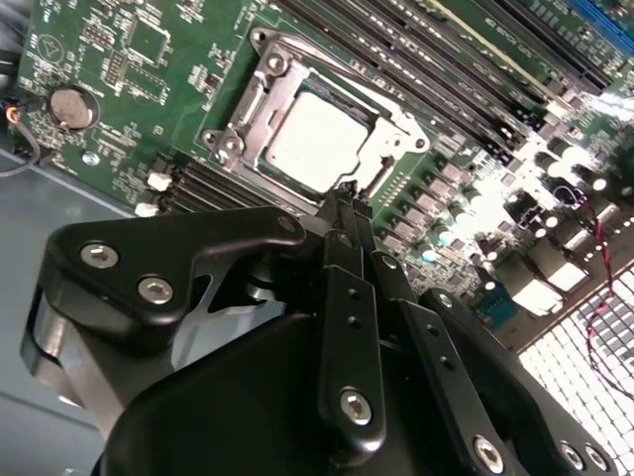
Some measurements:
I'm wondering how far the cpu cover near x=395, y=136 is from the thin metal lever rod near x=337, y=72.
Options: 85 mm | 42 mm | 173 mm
42 mm

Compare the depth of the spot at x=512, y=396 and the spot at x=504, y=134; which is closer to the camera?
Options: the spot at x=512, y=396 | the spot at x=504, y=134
the spot at x=512, y=396

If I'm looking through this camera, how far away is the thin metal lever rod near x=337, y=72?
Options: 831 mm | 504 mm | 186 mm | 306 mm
186 mm

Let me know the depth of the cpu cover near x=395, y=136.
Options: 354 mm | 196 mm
196 mm

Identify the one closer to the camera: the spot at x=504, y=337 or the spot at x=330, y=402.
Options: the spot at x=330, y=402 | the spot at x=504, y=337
the spot at x=330, y=402

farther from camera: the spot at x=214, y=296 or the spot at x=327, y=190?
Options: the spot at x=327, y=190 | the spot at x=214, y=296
the spot at x=327, y=190

